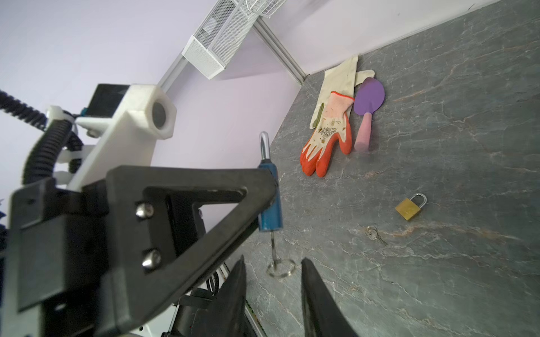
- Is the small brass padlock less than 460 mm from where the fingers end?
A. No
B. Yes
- B. Yes
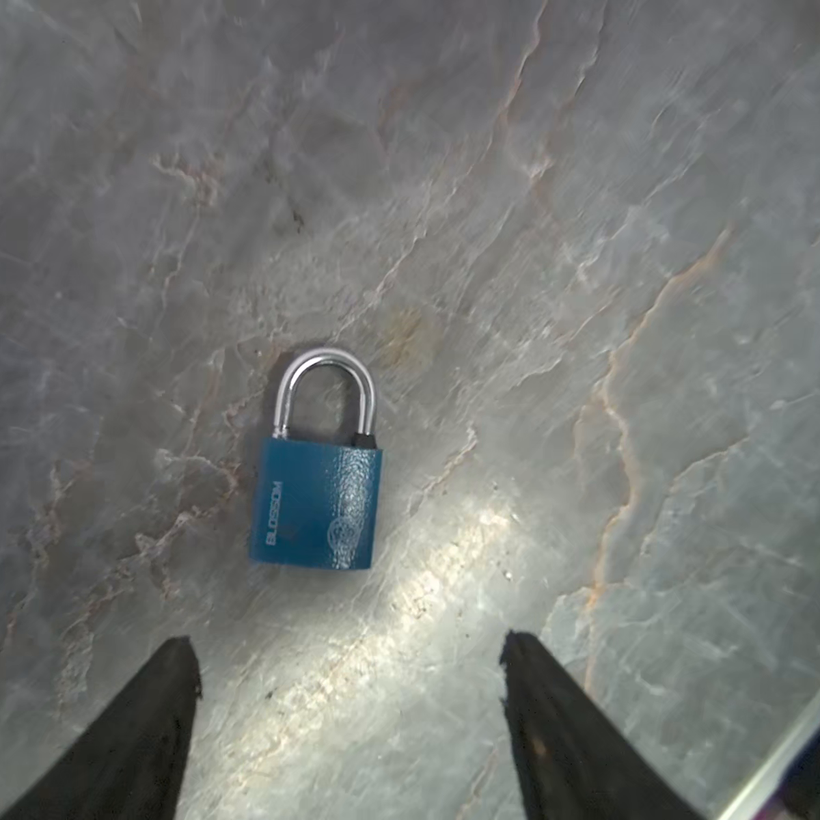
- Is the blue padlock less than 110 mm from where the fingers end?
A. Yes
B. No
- A. Yes
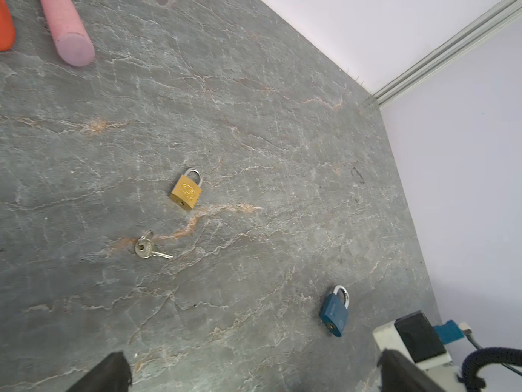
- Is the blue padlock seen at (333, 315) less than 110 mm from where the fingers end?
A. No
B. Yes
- A. No
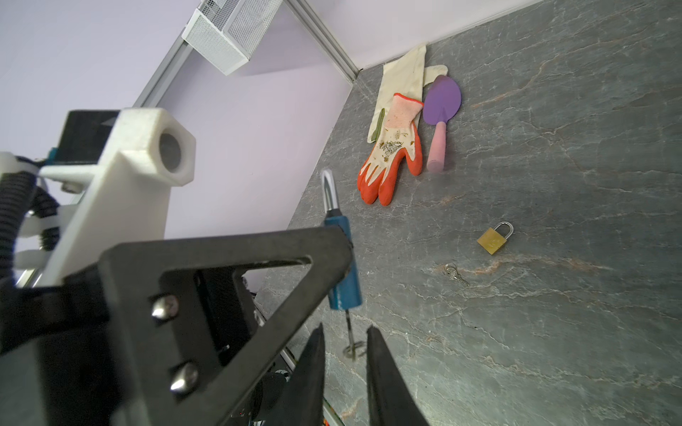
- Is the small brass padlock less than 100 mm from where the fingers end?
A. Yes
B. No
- B. No
